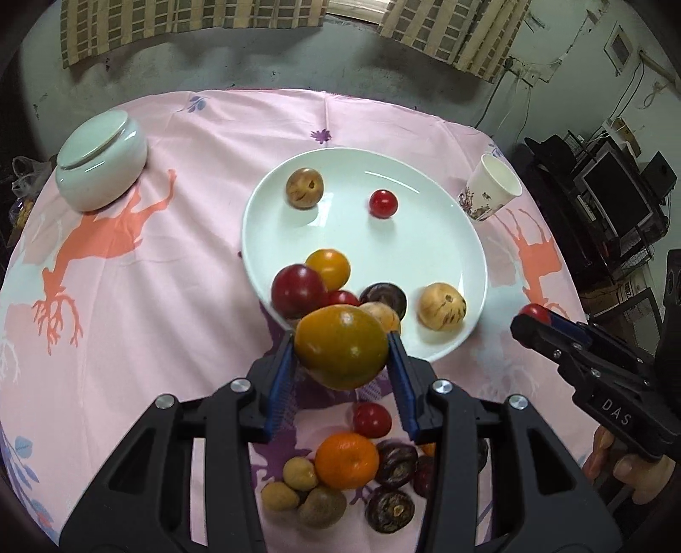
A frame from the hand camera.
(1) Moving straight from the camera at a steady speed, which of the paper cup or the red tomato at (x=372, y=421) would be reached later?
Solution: The paper cup
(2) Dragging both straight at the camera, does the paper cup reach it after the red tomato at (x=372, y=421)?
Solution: Yes
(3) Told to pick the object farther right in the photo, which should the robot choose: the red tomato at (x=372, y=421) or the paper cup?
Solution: The paper cup
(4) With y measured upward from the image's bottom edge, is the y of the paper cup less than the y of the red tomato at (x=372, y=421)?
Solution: No
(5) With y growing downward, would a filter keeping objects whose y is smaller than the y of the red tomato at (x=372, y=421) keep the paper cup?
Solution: Yes
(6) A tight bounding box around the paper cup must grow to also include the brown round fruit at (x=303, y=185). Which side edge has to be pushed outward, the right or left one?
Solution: Left
